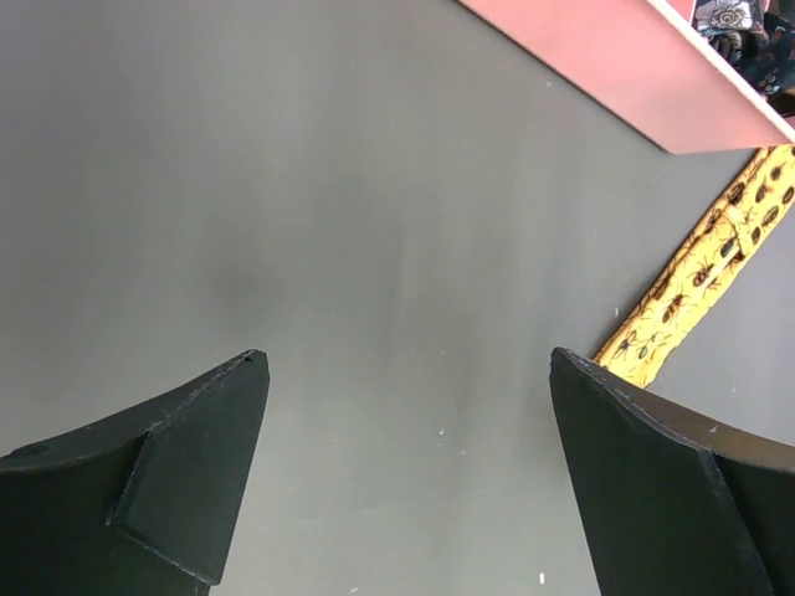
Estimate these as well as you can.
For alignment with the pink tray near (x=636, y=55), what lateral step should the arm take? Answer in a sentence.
To line the gripper up with the pink tray near (x=636, y=55), it needs to move 11.6 cm to the right.

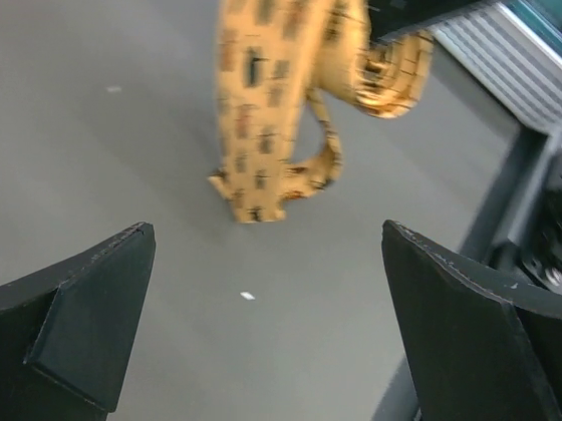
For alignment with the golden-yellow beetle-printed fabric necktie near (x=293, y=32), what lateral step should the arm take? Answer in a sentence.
To line the gripper up with the golden-yellow beetle-printed fabric necktie near (x=293, y=32), it needs to move 1.3 cm to the right.

